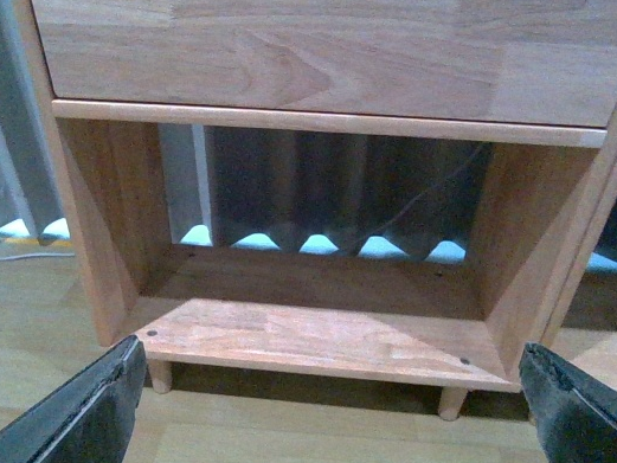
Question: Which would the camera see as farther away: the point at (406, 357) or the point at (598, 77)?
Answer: That would be the point at (406, 357).

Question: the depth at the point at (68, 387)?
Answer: That's 7.9 cm.

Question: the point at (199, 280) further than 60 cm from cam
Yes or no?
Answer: yes

